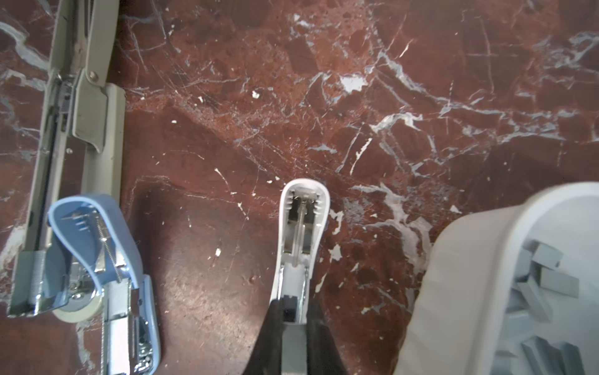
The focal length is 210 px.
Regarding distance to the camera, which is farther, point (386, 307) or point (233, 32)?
point (233, 32)

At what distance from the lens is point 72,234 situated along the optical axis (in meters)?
0.115

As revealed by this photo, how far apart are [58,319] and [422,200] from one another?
0.263m

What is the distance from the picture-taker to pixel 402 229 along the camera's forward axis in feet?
0.504

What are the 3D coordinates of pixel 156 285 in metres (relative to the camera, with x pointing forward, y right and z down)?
(0.144, -0.092, 0.062)

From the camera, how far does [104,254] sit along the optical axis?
12.5 cm

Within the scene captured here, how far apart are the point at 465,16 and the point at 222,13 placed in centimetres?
20.6

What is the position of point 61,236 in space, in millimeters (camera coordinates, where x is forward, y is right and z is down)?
(110, -120, 23)

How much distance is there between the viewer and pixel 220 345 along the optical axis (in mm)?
140

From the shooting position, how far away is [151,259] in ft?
0.480

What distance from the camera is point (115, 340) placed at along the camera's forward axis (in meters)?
0.121

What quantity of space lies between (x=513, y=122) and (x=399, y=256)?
0.138 metres

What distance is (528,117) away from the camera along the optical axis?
0.169 metres

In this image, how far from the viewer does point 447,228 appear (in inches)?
5.68

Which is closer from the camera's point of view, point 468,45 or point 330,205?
point 330,205

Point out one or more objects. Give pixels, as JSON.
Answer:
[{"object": "gripped stapler", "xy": [303, 227]}]

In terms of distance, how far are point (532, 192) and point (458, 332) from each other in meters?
0.136
